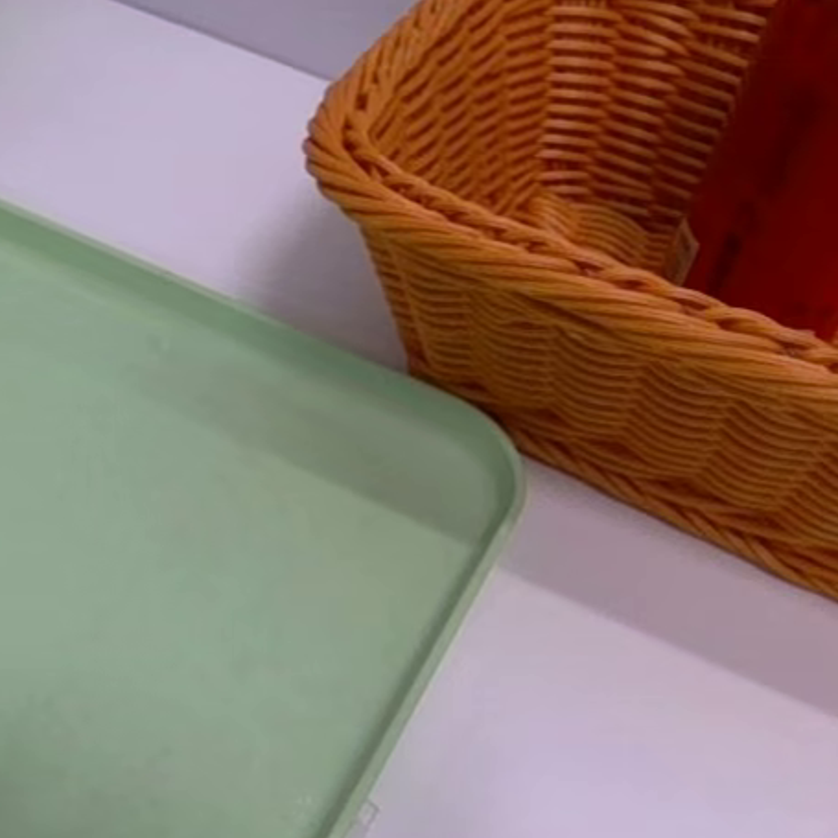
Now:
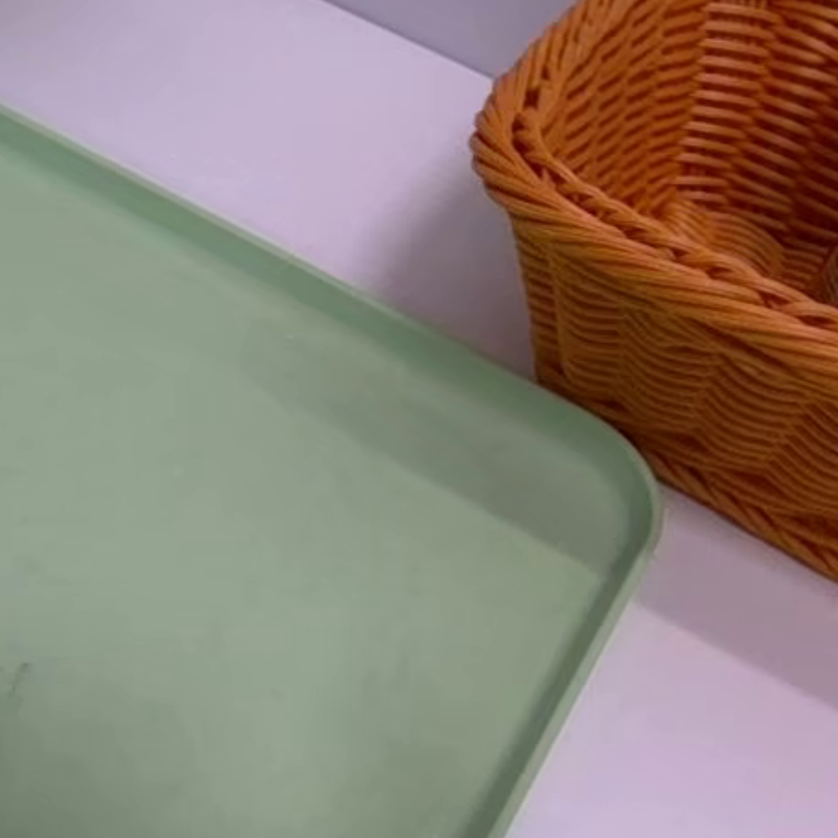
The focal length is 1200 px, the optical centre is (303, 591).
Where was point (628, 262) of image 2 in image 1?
[451, 243]
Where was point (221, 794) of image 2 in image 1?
[98, 772]
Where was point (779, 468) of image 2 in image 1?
[631, 433]
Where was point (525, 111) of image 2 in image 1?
[354, 114]
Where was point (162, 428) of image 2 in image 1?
[43, 438]
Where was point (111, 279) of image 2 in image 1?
out of view
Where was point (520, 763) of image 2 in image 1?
[389, 725]
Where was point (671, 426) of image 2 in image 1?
[529, 402]
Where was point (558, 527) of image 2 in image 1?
[428, 505]
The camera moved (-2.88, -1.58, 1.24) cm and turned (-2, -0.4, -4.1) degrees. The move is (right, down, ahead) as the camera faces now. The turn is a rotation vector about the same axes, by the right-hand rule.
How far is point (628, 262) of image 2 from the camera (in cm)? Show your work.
Same point in image 1: (451, 243)
Lens distortion: small
With the camera's turn undone = (451, 243) rotated by (2, 0.4, 4.1) degrees = (487, 209)
Parallax in x = 487 - 628 = -141 px
Pixels from centre = 487 - 303 = 184 px
Depth = (focal length * move right - pixels from centre * move ahead) / parallax = (1200 * (-2.88) - 184 * 1.24) / (-141) = (-3456 - 228.16) / (-141) = -3684.16 / (-141) = 26.1 cm
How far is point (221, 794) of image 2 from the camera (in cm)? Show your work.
Same point in image 1: (98, 772)
Lens distortion: small
With the camera's turn undone = (98, 772) rotated by (2, 0.4, 4.1) degrees = (97, 715)
Parallax in x = 97 - 221 = -124 px
Pixels from centre = 97 - 303 = -206 px
Depth = (focal length * move right - pixels from centre * move ahead) / parallax = (1200 * (-2.88) - (-206) * 1.24) / (-124) = (-3456 - (-255.44)) / (-124) = -3200.56 / (-124) = 25.8 cm
